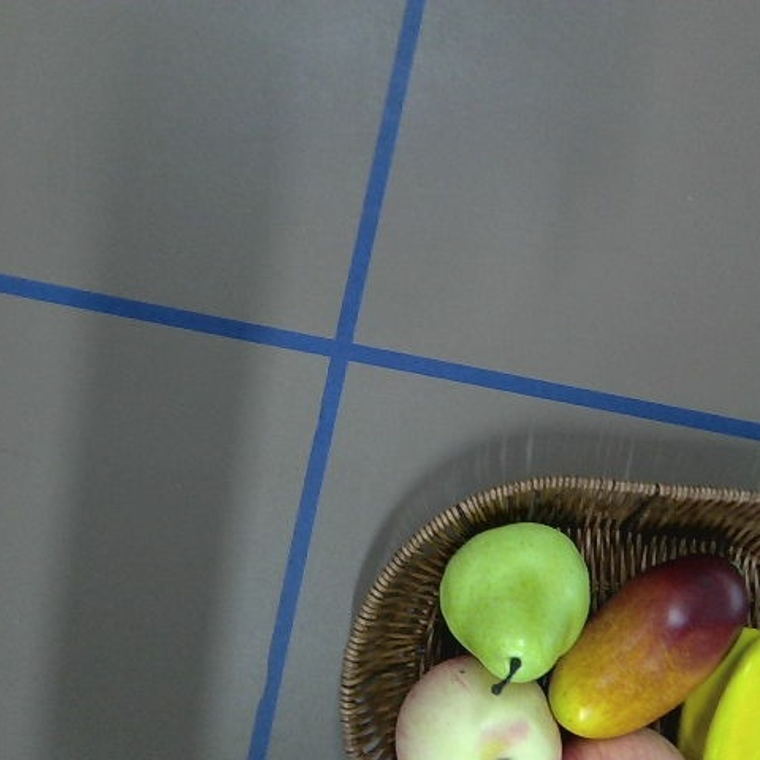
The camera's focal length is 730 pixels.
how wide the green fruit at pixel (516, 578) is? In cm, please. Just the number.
7.2

